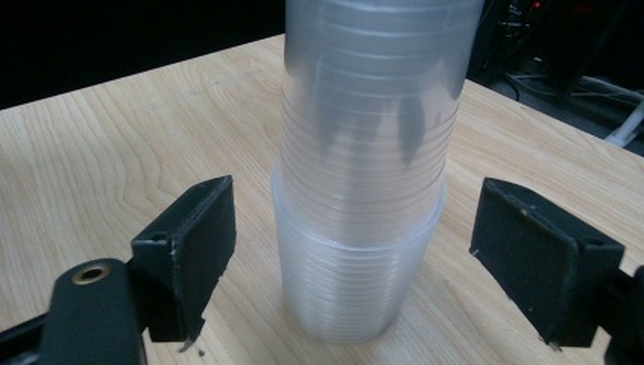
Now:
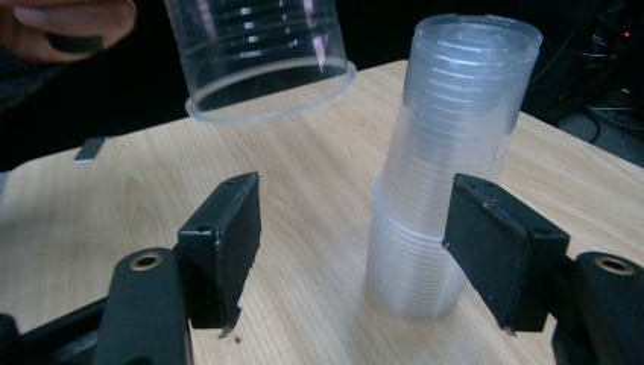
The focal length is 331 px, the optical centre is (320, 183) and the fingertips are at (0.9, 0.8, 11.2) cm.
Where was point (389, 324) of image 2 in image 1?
[316, 353]
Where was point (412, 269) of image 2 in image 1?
[336, 290]
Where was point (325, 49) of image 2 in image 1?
out of view
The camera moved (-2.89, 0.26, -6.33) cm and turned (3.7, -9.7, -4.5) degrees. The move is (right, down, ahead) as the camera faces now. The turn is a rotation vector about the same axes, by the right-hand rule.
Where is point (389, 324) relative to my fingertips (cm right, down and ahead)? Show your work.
In image 1: (316, 353)
Lens distortion: small
With the camera's turn undone = (316, 353) rotated by (-3.7, 9.7, 4.5) degrees = (358, 384)
Disparity in y = 384 - 324 = 60 px
Pixels from centre = 384 - 183 = 201 px
Depth = (focal length * move down - pixels from centre * move ahead) / disparity = (331 * 0.26 - 201 * (-6.33)) / 60 = (86.06 - (-1272.33)) / 60 = 1358.39 / 60 = 22.6 cm
Right of the camera = (x - centre x) * depth / focal length = (389 - 320) * 22.6 / 331 = 4.7 cm
Down from the camera = (y - centre y) * depth / focal length = (324 - 183) * 22.6 / 331 = 9.6 cm
From the fingertips = (right, down, depth) - fingertips = (4.7, 9.6, 22.6) - (0.9, 0.8, 11.2) = (3.8, 8.8, 11.4) cm
Would the fingertips close on that exact spot? no
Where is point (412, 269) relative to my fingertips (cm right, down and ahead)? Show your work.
In image 1: (336, 290)
Lens distortion: small
With the camera's turn undone = (336, 290) rotated by (-3.7, 9.7, 4.5) degrees = (384, 320)
Disparity in y = 320 - 269 = 51 px
Pixels from centre = 320 - 183 = 137 px
Depth = (focal length * move down - pixels from centre * move ahead) / disparity = (331 * 0.26 - 137 * (-6.33)) / 51 = (86.06 - (-867.21)) / 51 = 953.27 / 51 = 18.7 cm
Right of the camera = (x - centre x) * depth / focal length = (412 - 320) * 18.7 / 331 = 5.2 cm
Down from the camera = (y - centre y) * depth / focal length = (269 - 183) * 18.7 / 331 = 4.9 cm
From the fingertips = (right, down, depth) - fingertips = (5.2, 4.9, 18.7) - (0.9, 0.8, 11.2) = (4.3, 4.1, 7.5) cm
Would the fingertips close on that exact spot? no
